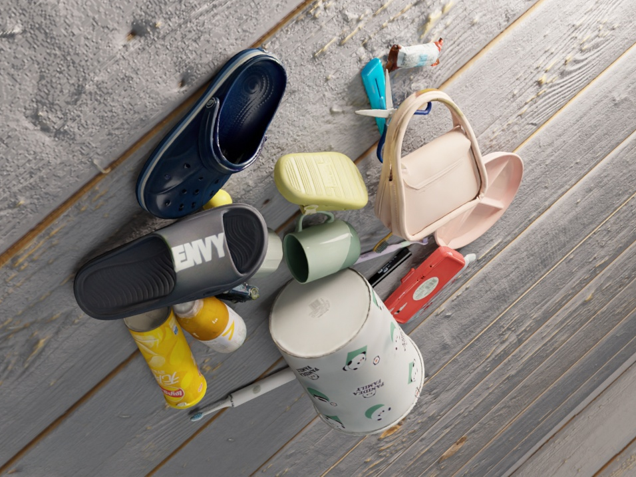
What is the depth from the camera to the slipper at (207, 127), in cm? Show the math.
Opposite edges: (279, 61), (152, 215)
Actual span across the view ~ 25.0 cm
Apparent span = sqrt((279 - 152)**2 + (215 - 61)**2) = 200 px
Focal length ~ 610 px
Distance = focal length * actual span / apparent span = 610 * 25.0 / 200 = 76.2 cm
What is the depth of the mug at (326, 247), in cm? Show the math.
Opposite edges: (282, 246), (360, 246)
Actual span across the view ~ 12.6 cm
Apparent span = 360 - 282 = 78 px
Distance = focal length * actual span / apparent span = 610 * 12.6 / 78 = 98.5 cm
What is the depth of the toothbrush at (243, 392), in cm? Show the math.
Opposite edges: (190, 420), (293, 372)
Actual span across the view ~ 21.6 cm
Apparent span = sqrt((293 - 190)**2 + (420 - 372)**2) = 114 px
Distance = focal length * actual span / apparent span = 610 * 21.6 / 114 = 115.6 cm
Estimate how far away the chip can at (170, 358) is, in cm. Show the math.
Opposite edges: (146, 312), (194, 405)
Actual span across the view ~ 16.2 cm
Apparent span = sqrt((194 - 146)**2 + (405 - 312)**2) = 105 px
Distance = focal length * actual span / apparent span = 610 * 16.2 / 105 = 94.1 cm
